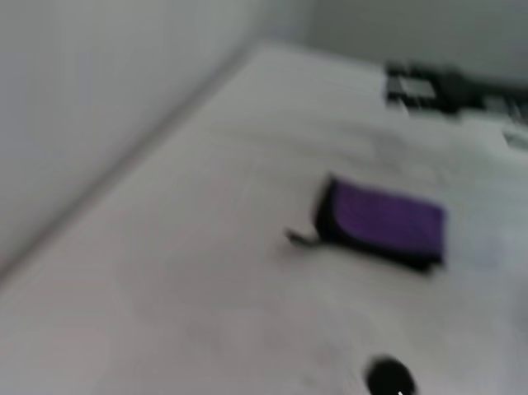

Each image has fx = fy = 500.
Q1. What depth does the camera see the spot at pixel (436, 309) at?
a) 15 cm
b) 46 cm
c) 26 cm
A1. b

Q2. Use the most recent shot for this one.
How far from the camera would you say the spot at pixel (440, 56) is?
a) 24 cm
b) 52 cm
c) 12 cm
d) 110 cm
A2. d

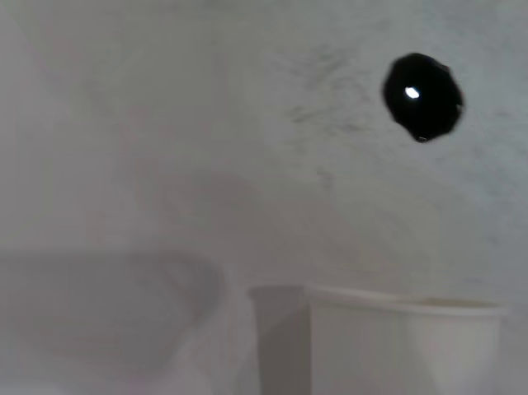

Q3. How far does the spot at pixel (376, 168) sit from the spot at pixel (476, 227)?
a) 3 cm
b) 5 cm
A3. b

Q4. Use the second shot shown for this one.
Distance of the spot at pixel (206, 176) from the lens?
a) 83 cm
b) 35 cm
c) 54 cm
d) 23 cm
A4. d

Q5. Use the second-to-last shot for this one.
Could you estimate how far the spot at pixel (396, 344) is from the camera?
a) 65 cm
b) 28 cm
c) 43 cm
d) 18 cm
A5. c

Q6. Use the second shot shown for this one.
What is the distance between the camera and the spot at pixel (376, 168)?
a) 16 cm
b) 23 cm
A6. b

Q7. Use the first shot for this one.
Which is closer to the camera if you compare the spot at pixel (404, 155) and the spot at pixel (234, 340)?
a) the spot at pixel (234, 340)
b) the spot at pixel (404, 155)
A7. a

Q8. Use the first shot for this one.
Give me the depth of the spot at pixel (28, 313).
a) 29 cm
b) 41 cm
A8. b

